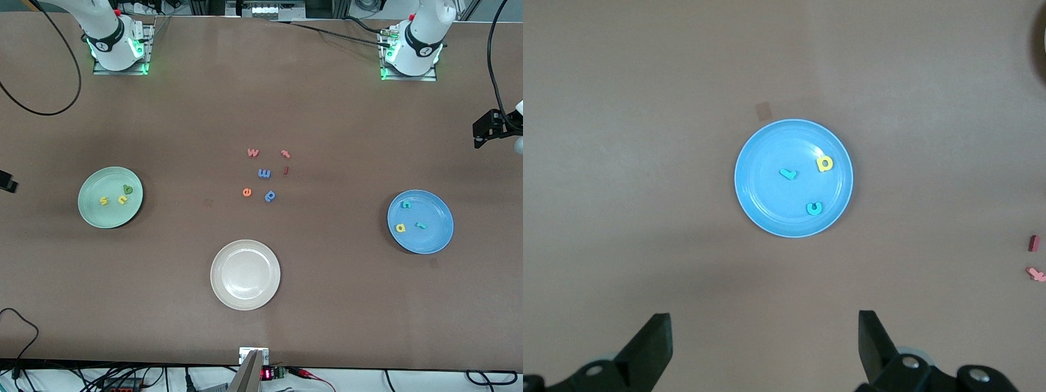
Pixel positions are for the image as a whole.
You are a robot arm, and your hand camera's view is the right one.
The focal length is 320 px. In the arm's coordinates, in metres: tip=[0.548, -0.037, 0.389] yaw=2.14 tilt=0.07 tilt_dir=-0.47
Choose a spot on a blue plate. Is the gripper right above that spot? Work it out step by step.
Blue plate: pixel (768, 204)
Where the gripper would land: (794, 207)
Offset right in the picture ≈ -0.044 m
Offset up in the picture ≈ 0.007 m
Picture right, in the arm's axes = (cos(yaw), sin(yaw)) = (cos(2.14), sin(2.14)) = (-0.539, 0.842)
Picture up, in the arm's axes = (-sin(yaw), cos(yaw)) = (-0.842, -0.539)
Move = offset right * picture right + offset up * picture up = -0.044 * (-0.539, 0.842) + 0.007 * (-0.842, -0.539) = (0.018, -0.041) m
New position = tip + move = (0.548, -0.037) + (0.018, -0.041) = (0.566, -0.078) m
Distance to move = sqrt(0.018^2 + (-0.041)^2) = 0.045 m
Lined up (within 0.02 m)? 0.045 >= 0.02, so no
